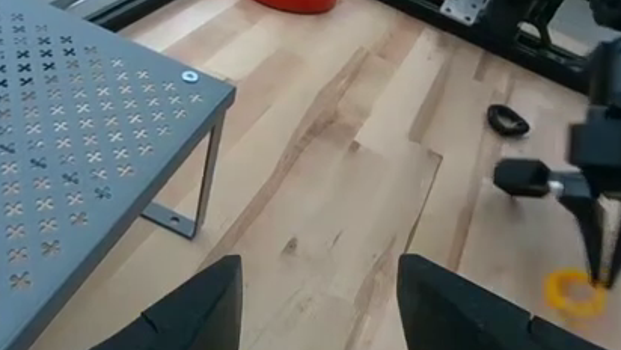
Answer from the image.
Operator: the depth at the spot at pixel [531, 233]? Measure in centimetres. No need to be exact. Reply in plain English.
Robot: The spot at pixel [531, 233] sits 46cm from the camera.
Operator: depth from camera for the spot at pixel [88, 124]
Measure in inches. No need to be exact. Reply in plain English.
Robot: In this image, the depth of the spot at pixel [88, 124] is roughly 9in.
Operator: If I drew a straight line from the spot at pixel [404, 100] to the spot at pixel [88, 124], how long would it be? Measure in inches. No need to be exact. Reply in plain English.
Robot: The segment joining the spot at pixel [404, 100] and the spot at pixel [88, 124] has a length of 16in.
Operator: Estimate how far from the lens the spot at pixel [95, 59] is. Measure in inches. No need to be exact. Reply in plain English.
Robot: Relative to the camera, the spot at pixel [95, 59] sits at a depth of 10in.
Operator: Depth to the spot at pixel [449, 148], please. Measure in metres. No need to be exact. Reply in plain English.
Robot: The spot at pixel [449, 148] lies at roughly 0.52m from the camera.
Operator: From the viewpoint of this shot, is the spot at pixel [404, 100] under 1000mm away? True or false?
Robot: True
